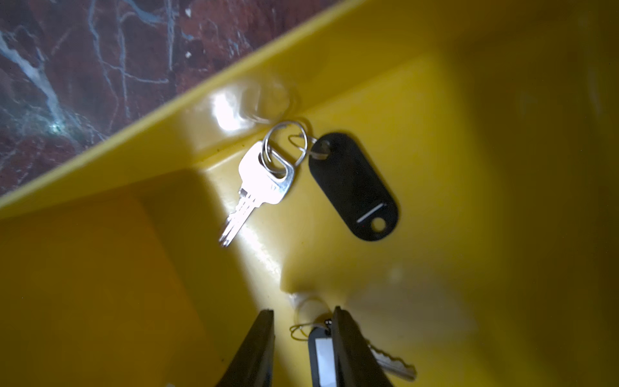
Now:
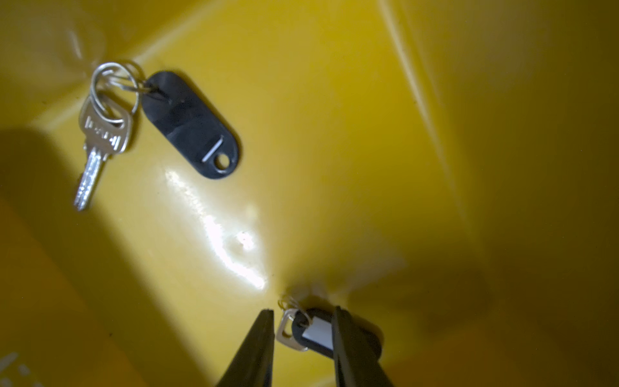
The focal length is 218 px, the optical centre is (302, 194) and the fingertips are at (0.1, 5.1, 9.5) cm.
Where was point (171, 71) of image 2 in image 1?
[343, 133]
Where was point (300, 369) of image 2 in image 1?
out of view
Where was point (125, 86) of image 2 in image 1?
[295, 142]
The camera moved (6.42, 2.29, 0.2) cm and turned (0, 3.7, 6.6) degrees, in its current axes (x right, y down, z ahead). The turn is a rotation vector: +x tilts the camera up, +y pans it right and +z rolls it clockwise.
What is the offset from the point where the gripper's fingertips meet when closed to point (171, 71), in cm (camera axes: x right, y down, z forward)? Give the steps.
Same point in image 1: (343, 133)
Lens distortion: small
Corrected for the turn = (343, 133) rotated by (0, -3.7, -6.6) degrees = (321, 130)
Parallax in x = 321 − 171 = 150 px
Pixels from centre = 321 − 302 = 19 px
Depth = (focal length × move right − pixels from centre × move ahead) ÷ parallax = (218 × 6.42 − 19 × 0.2) ÷ 150 = (1399.56 − 3.8) ÷ 150 = 1395.76 ÷ 150 = 9.3 cm
Right of the camera ≈ -5.6 cm
Down from the camera ≈ -4.9 cm
Offset = (right, down, depth) − fingertips = (-5.6, -4.9, 9.3) − (0.1, 5.1, 9.5) = (-5.7, -10.0, -0.2) cm
Between the fingers? no
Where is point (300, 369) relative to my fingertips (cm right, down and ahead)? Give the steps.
Same point in image 1: out of view, so can't triangulate
Estimated depth ≈ 11.9 cm
Right of the camera ≈ -0.1 cm
Down from the camera ≈ 8.9 cm
Offset = (right, down, depth) − fingertips = (-0.1, 8.9, 11.9) − (0.1, 5.1, 9.5) = (-0.2, 3.8, 2.4) cm
Between the fingers? no
